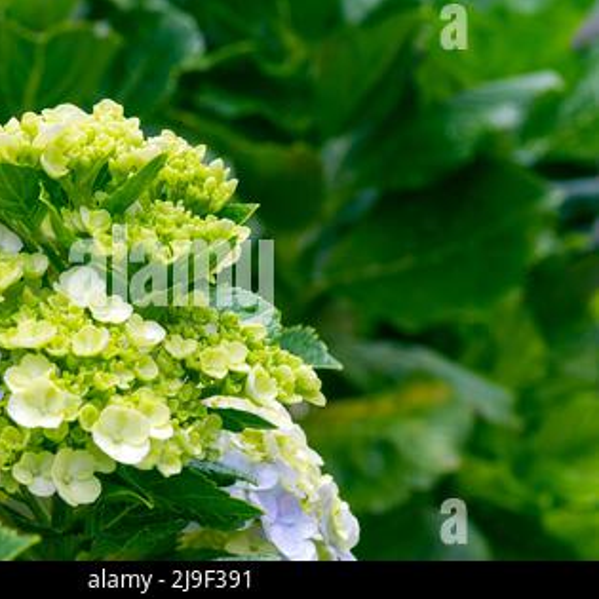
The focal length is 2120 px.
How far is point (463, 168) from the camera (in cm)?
100.0
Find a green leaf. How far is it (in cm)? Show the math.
Pixel: (440, 248)
Opposite edges: (333, 291), (548, 194)
Size in pixels = sqrt((548 - 333)^2 + (291 - 194)^2) = 236 px
True size ≈ 11.0 cm
Depth = focal length * true size / size in pixels = 2120 * 11.0 / 236 = 98.8 cm
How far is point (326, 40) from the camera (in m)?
0.953
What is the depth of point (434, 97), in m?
0.993
